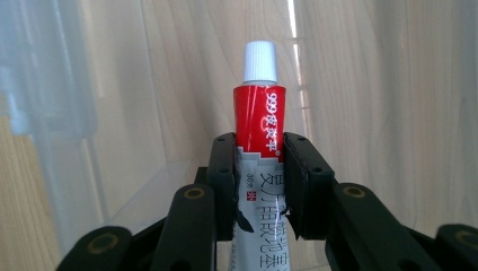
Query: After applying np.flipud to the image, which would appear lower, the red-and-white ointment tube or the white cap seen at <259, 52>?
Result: the white cap
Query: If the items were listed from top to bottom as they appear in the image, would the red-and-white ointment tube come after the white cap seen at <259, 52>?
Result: yes
